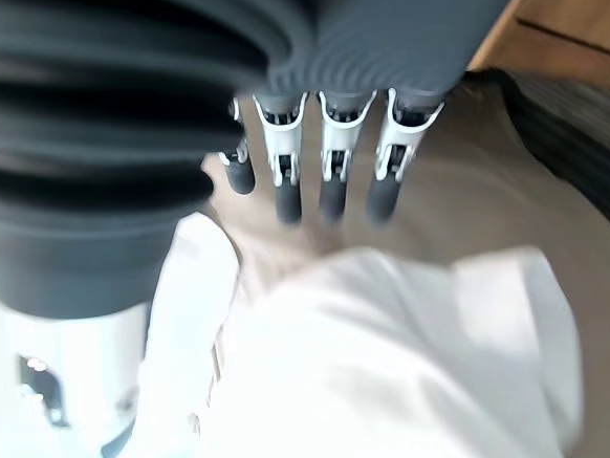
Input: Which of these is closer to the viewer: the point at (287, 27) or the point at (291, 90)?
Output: The point at (287, 27), it seems.
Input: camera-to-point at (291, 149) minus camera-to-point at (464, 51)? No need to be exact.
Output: 70 millimetres more distance.
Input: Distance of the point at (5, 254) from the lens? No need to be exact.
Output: It's roughly 59 millimetres from the lens.
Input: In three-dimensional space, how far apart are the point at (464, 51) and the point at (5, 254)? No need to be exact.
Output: Best guess: 102 millimetres.
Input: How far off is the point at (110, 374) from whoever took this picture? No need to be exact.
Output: It's about 92 millimetres away.
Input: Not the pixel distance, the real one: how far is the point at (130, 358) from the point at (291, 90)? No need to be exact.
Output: ~88 millimetres
